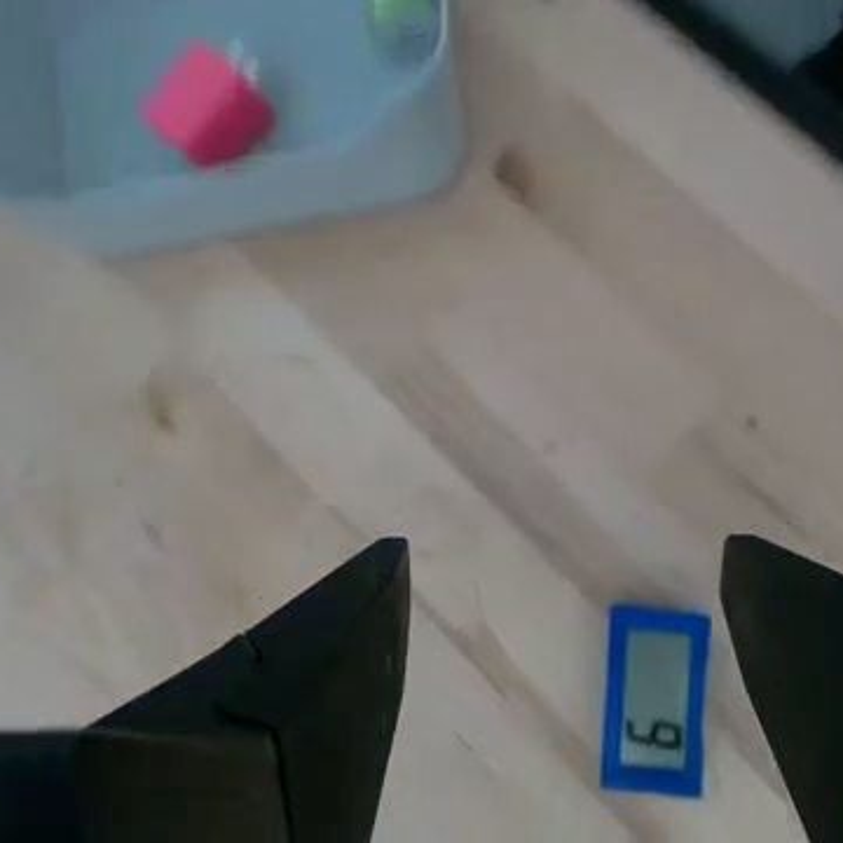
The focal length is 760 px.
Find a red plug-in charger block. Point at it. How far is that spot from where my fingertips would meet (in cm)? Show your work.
Where the fingertips would meet: at (563, 561), depth ≈ 11.0 cm
Red plug-in charger block: at (209, 108), depth ≈ 29.0 cm
Ahead = object depth - fingertip depth = 29.0 - 11.0 = 18.0 cm
Right of the fingertips ≈ -11.9 cm
Down from the fingertips ≈ -14.2 cm
Total distance = √(ahead² + right² + down²) = √(18.0² + (-11.9)² + (-14.2)²) = 25.8 cm
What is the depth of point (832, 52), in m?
0.297
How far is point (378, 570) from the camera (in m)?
0.093
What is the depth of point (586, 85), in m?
0.308
